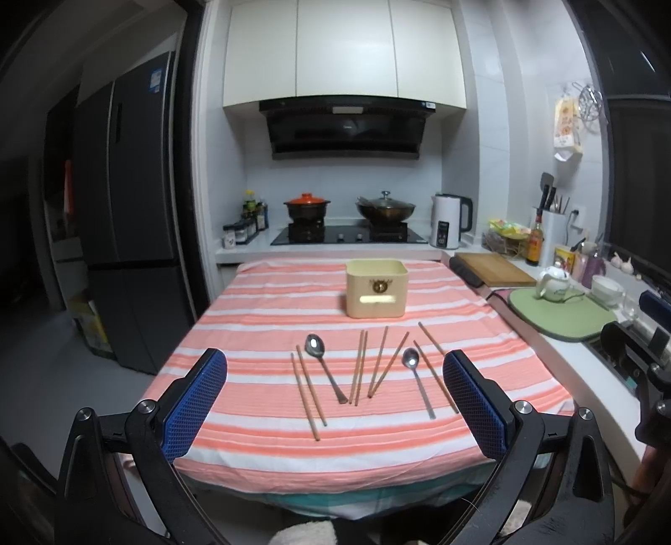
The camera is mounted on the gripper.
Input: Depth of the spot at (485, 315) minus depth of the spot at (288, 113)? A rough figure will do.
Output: -505 millimeters
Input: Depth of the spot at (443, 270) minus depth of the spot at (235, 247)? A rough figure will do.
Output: -185 millimeters
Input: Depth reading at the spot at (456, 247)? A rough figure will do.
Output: 1090 millimeters
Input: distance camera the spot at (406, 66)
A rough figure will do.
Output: 944 millimeters
